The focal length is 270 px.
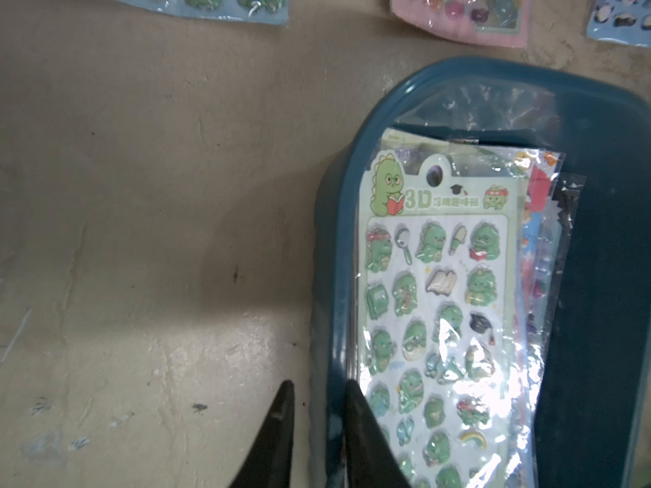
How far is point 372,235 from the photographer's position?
12.0 centimetres

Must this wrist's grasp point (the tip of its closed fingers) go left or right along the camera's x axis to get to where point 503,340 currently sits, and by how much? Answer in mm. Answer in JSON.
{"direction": "right", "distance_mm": 95}

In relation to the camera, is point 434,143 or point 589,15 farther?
point 589,15

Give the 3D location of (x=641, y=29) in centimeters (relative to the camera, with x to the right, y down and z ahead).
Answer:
(22.6, -14.4, 19.6)

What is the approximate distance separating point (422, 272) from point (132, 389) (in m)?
0.14

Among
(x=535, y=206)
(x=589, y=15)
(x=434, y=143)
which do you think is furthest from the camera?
(x=589, y=15)

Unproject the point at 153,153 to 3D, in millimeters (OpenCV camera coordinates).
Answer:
(-75, -37, 117)

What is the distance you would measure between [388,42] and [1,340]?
218 millimetres

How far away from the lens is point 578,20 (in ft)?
0.59

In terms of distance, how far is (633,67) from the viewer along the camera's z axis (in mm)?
201

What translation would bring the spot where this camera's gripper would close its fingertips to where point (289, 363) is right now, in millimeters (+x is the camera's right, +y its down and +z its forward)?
(-18, 13, 53)

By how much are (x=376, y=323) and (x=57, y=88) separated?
0.16 metres

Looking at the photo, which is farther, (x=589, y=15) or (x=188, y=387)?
(x=589, y=15)

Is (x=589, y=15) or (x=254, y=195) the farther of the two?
(x=589, y=15)

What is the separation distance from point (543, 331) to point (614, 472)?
0.07 meters

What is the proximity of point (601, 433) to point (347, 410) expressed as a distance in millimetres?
170

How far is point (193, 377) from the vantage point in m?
0.14

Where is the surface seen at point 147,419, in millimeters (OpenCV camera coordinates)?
(-86, 79, 131)

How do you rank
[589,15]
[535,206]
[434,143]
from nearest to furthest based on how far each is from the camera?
[434,143] → [535,206] → [589,15]

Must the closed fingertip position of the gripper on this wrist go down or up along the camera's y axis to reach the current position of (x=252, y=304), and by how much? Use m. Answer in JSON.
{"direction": "up", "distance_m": 0.019}

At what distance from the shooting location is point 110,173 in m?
0.11

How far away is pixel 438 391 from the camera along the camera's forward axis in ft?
0.45

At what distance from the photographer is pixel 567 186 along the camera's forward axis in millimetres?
151

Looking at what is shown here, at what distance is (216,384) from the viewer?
0.14 meters

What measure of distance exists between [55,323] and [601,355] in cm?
26.8

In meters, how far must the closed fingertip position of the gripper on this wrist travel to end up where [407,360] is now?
0.05

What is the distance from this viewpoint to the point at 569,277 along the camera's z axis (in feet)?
0.53
